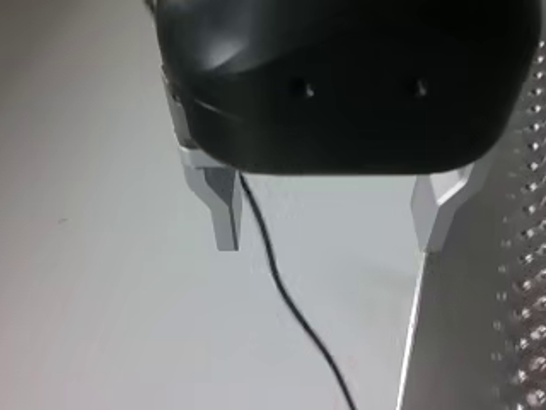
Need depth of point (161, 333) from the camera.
Maybe 107.1 cm.
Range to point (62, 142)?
Roughly 149.1 cm.
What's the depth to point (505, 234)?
Looks like 35.1 cm.
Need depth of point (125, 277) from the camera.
About 117.3 cm from the camera.
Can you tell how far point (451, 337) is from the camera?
31.6 cm from the camera.
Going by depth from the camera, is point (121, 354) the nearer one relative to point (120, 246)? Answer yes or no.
Yes.
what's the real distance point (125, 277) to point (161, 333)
17.6 cm
